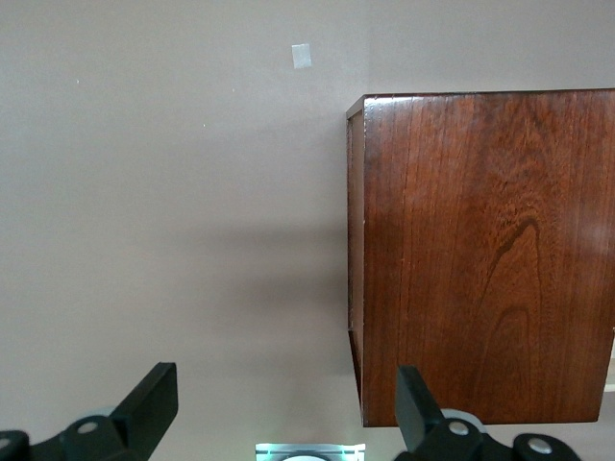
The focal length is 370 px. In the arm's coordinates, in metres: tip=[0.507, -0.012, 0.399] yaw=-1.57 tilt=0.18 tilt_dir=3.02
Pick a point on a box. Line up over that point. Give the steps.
Box: at (480, 250)
Spot straight below the gripper: (309, 205)
Error right in the picture: about 0.165 m
Error up in the picture: about -0.005 m
Picture right, in the arm's axes = (cos(yaw), sin(yaw)) = (cos(-1.57), sin(-1.57)) = (0.001, -1.000)
Picture up, in the arm's axes = (-sin(yaw), cos(yaw)) = (1.000, 0.001)
Move = error right * picture right + error up * picture up = 0.165 * (0.001, -1.000) + (-0.005) * (1.000, 0.001) = (-0.005, -0.165) m
New position = tip + move = (0.507, -0.012) + (-0.005, -0.165) = (0.502, -0.177) m
Length of the move = sqrt((-0.005)^2 + (-0.165)^2) = 0.165 m
Already lined up (within 0.02 m)? 0.165 >= 0.02, so no
